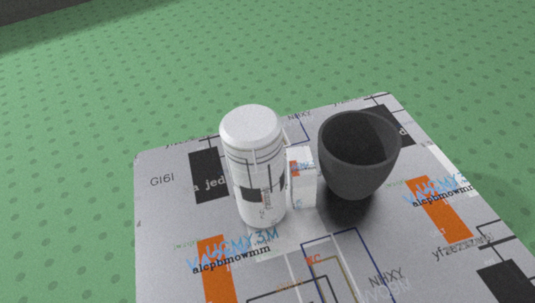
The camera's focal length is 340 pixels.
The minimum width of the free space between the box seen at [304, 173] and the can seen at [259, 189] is 0.3 inches.
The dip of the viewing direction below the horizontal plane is 48°.
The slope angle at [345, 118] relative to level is 89°.
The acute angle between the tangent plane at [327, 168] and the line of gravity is 4°.
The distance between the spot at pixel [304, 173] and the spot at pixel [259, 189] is 2.0 inches.
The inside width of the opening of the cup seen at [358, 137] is 3.0 inches.
